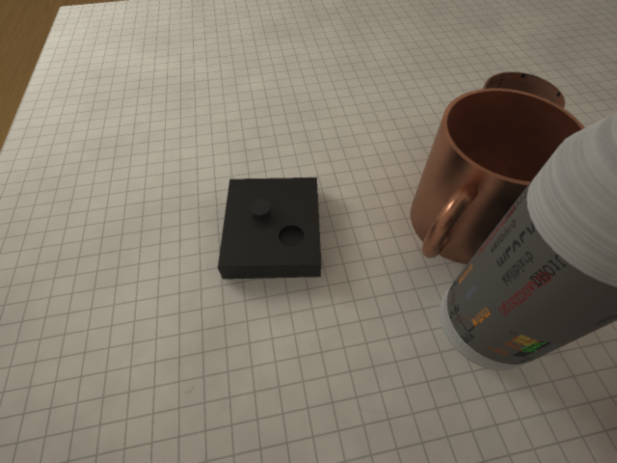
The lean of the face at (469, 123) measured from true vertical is 1°.
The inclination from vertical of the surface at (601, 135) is 24°.
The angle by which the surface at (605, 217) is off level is 66°.
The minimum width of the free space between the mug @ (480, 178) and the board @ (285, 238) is 6.3 cm.
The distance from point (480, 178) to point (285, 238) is 12.7 cm.
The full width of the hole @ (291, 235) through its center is 1.7 cm.
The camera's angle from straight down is 34°.
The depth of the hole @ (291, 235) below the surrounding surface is 0.6 cm.
